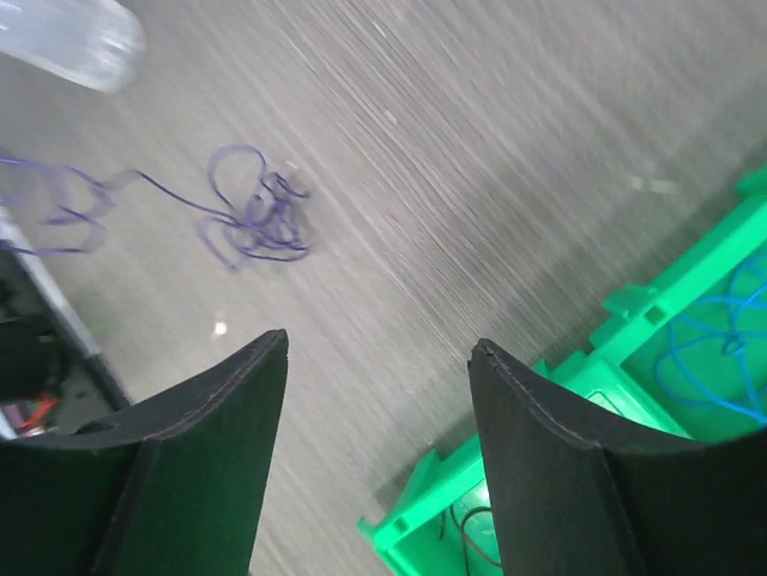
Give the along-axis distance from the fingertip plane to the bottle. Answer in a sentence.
The approach depth from the fingertips to the bottle is about 24.0 centimeters.

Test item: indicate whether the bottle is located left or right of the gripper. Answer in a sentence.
Aligning the TCP with the bottle requires a shift to the left.

